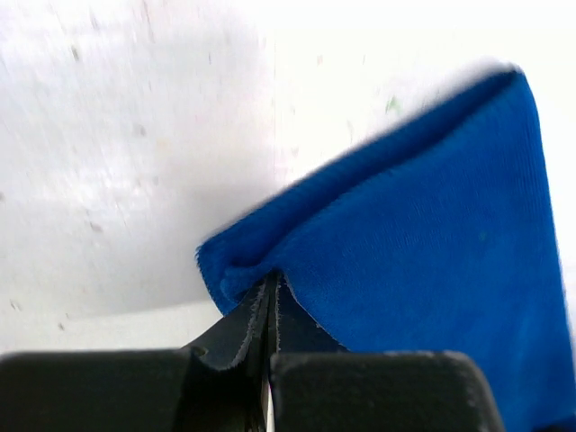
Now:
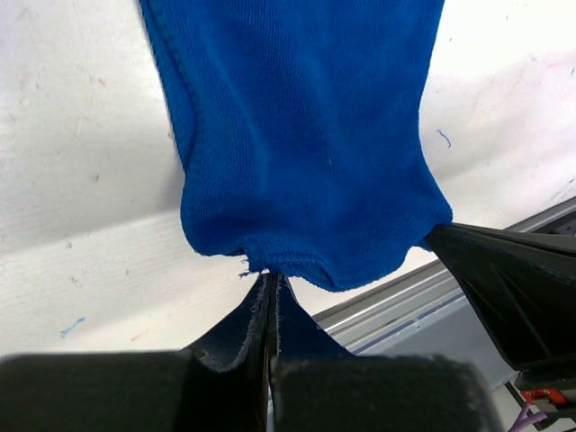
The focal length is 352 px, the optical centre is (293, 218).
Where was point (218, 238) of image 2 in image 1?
moved
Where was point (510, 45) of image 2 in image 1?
out of view
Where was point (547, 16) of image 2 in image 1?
out of view
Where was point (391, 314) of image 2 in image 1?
out of view
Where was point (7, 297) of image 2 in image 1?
out of view
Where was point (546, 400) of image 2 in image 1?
out of view
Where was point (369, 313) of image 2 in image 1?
out of view
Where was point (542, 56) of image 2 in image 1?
out of view
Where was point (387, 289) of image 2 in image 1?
out of view
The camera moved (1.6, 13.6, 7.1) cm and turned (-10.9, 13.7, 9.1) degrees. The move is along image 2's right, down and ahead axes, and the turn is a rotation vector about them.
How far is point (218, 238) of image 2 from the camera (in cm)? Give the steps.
Match in image 1: it moved, so can't triangulate
Depth ≈ 17.9 cm
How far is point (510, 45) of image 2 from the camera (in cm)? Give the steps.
Match in image 1: out of view, so can't triangulate
Depth ≈ 22.8 cm
